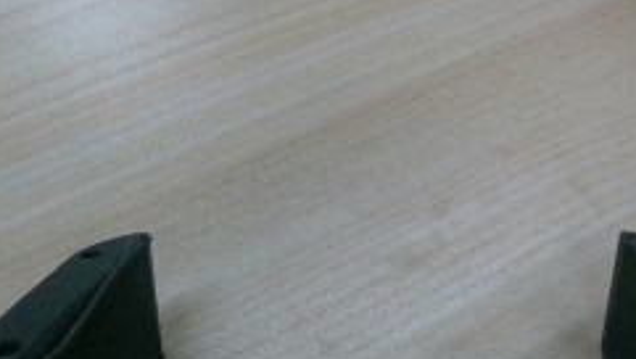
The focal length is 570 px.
1. What's the depth to the spot at (x=407, y=228)? In centimeters, please. Number only.
11.3
2. Report the depth value at the spot at (x=178, y=178). In centimeters, please. Number only.
12.1
3. Is the spot at (x=341, y=149) less than 7 centimeters away from where the picture was taken?
No
4. How far is the spot at (x=40, y=212) from where the picture was taken? In centimeters, please. Number only.
11.7
5. Quick one: depth of the spot at (x=339, y=236)? In centimeters, please. Number only.
11.3
